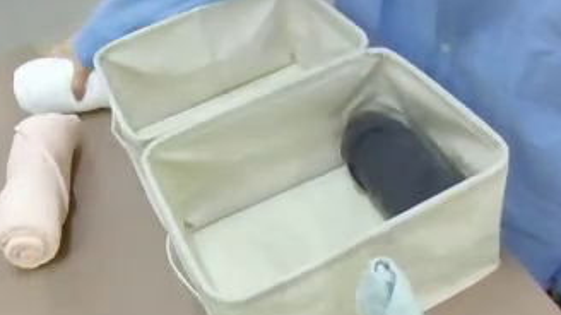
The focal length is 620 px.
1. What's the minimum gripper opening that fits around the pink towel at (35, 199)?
The pink towel at (35, 199) is roughly 3 in across.
